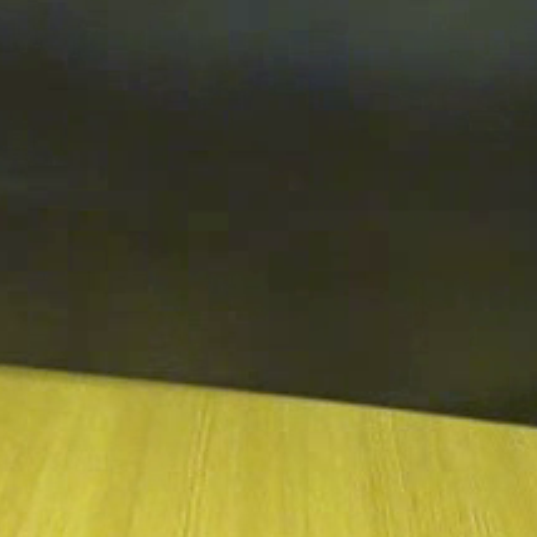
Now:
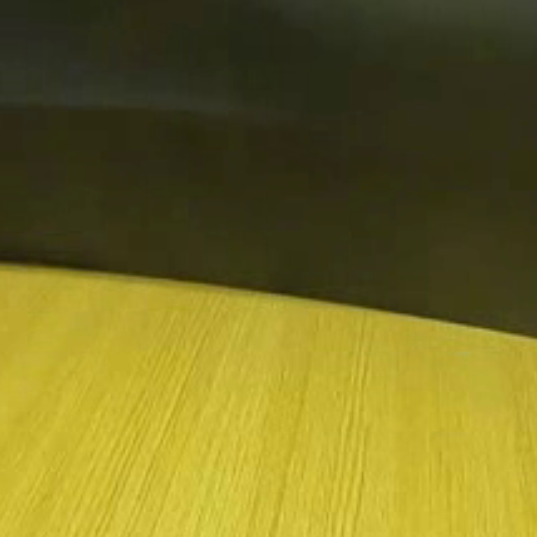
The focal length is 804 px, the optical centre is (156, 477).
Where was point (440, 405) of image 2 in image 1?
[285, 501]
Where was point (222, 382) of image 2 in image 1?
[41, 490]
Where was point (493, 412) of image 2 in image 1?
[344, 506]
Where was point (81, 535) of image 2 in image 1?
out of view
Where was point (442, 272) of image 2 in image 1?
[288, 344]
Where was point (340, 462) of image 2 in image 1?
out of view
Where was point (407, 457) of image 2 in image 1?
out of view
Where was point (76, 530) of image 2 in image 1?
out of view
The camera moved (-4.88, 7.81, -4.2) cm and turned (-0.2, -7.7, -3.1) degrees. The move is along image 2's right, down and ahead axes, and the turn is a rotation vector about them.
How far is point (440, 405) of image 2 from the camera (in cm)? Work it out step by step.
Match in image 1: (285, 501)
Lens distortion: too large to triangulate
Depth ≈ 52.7 cm
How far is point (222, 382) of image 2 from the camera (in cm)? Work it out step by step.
Match in image 1: (41, 490)
Lens distortion: too large to triangulate
Depth ≈ 53.9 cm
